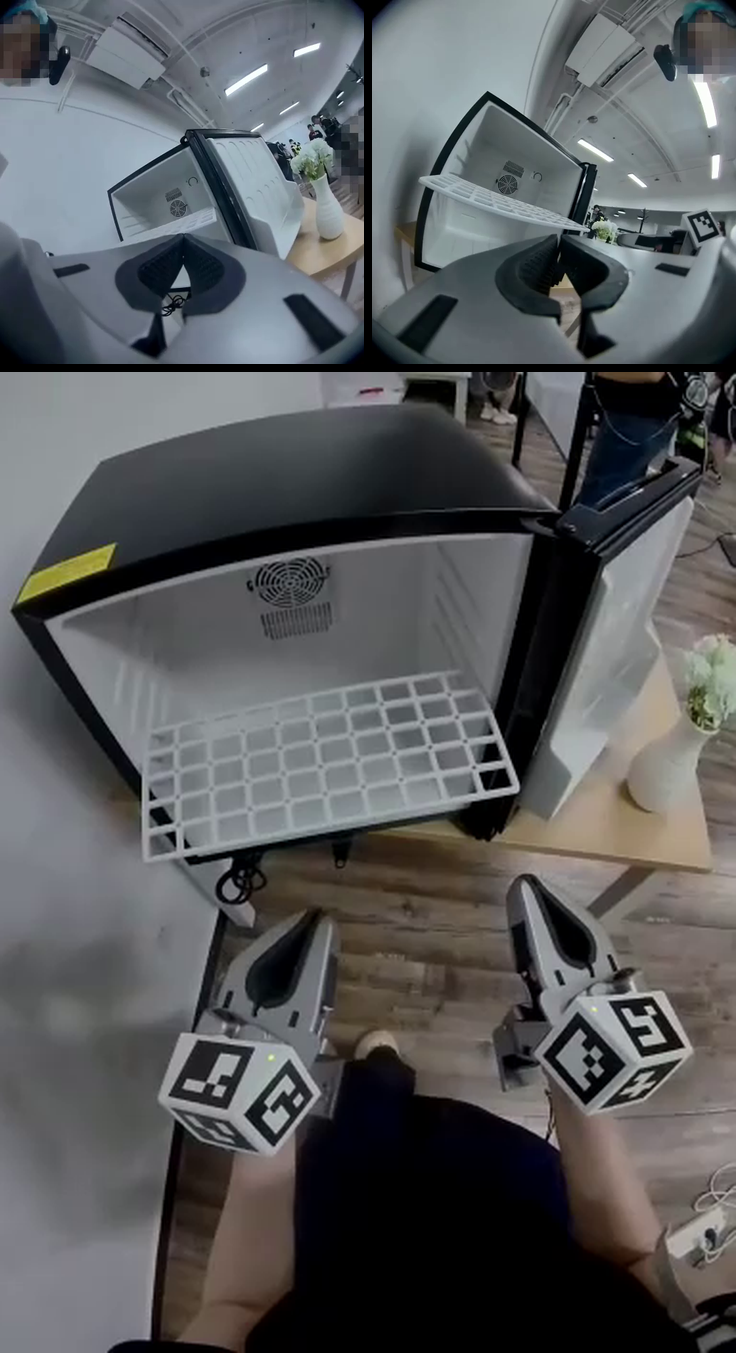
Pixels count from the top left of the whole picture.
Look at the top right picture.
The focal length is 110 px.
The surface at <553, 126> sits 2231 mm from the camera.
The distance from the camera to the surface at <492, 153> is 327 mm.
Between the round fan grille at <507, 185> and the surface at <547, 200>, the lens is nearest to the round fan grille at <507, 185>.
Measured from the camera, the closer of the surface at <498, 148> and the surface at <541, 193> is the surface at <498, 148>.
